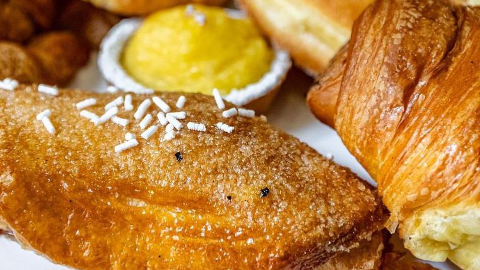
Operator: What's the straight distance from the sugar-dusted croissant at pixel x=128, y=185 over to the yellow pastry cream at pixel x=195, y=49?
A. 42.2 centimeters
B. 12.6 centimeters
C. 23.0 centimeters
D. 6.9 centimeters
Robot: D. 6.9 centimeters
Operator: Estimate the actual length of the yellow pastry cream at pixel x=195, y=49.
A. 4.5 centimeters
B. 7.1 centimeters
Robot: A. 4.5 centimeters
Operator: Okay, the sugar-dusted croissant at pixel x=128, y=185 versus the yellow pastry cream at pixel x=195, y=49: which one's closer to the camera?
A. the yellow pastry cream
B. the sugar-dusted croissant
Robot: B. the sugar-dusted croissant
